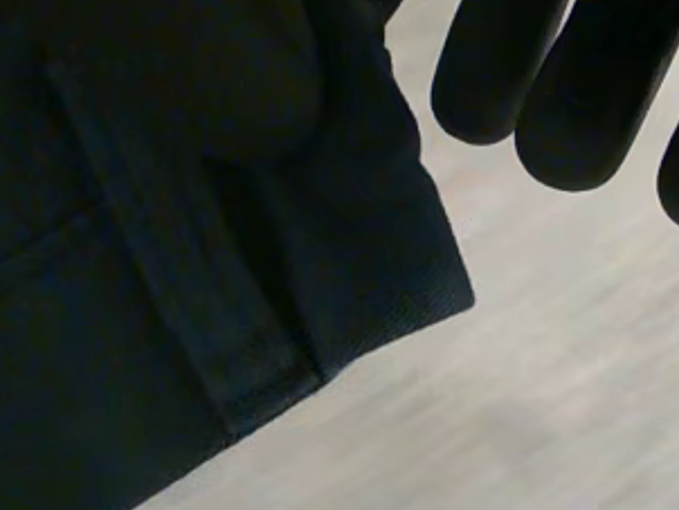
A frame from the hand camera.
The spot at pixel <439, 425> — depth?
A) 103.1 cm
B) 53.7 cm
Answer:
B) 53.7 cm
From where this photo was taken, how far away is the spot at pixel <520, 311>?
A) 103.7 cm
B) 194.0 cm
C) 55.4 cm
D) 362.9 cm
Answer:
C) 55.4 cm
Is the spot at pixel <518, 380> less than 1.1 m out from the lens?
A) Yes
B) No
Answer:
A) Yes
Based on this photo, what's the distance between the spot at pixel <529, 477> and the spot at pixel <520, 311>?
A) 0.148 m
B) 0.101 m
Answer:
B) 0.101 m
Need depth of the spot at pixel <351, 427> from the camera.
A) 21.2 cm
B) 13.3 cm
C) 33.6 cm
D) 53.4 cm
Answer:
D) 53.4 cm
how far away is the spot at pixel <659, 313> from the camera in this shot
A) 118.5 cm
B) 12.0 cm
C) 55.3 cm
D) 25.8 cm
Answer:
C) 55.3 cm
